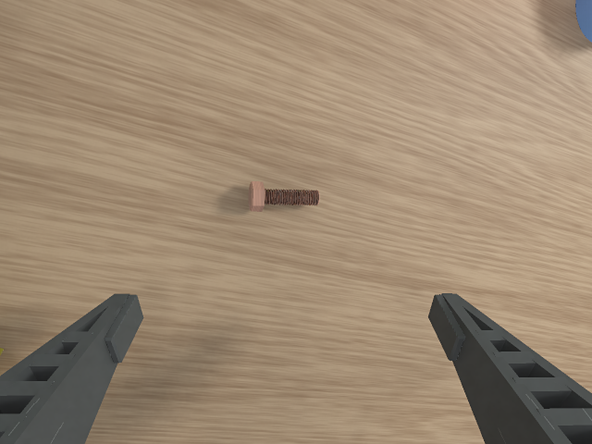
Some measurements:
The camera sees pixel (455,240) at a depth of 0.152 m.
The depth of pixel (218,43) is 0.115 m.
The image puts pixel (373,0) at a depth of 0.125 m.
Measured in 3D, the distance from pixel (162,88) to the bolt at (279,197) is 0.053 m.
